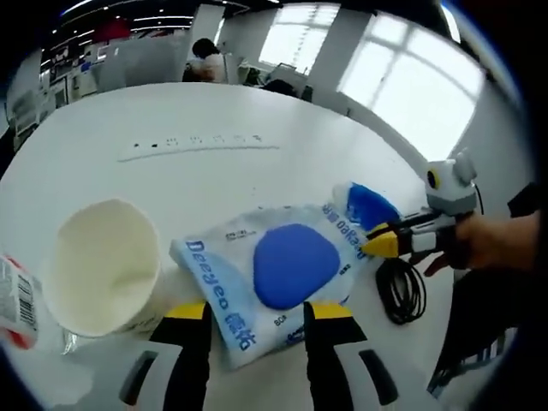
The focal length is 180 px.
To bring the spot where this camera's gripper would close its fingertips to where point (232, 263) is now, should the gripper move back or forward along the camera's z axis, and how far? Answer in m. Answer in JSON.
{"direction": "forward", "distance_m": 0.024}

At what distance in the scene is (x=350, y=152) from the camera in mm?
457

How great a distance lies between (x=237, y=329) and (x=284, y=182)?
0.206m

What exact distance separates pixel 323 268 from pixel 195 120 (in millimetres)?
359

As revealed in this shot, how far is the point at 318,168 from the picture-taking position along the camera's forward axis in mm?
330

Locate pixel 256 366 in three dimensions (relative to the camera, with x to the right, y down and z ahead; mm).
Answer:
(-9, 123, 110)

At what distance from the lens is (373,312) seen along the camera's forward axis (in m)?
0.170

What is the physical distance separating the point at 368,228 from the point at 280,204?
0.148m

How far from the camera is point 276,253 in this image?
0.167 metres

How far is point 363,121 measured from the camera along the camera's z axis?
1859 millimetres

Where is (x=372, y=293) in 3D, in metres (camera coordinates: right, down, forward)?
(0.133, 0.099, 0.187)

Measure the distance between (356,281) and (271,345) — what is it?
0.132 meters

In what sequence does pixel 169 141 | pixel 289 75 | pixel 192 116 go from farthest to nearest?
1. pixel 289 75
2. pixel 192 116
3. pixel 169 141

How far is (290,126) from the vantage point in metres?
0.433

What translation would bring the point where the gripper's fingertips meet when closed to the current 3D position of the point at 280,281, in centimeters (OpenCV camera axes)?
(1.3, 0.7, 2.8)

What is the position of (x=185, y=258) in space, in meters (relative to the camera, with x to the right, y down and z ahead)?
(-0.062, 0.032, 0.124)

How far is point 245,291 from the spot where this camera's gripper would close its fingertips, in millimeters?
24

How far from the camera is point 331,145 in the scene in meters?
0.436

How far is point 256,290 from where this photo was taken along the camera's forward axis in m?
0.142

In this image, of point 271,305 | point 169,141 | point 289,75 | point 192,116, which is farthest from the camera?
point 289,75

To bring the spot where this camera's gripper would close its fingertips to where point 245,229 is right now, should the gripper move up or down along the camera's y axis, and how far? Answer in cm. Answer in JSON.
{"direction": "up", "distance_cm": 3.7}

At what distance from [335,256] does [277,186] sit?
0.125 meters

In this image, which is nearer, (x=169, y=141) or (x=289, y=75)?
(x=169, y=141)

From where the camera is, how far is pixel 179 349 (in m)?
0.054

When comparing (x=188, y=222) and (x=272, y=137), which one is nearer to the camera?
(x=188, y=222)

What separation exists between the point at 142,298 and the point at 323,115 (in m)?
0.819
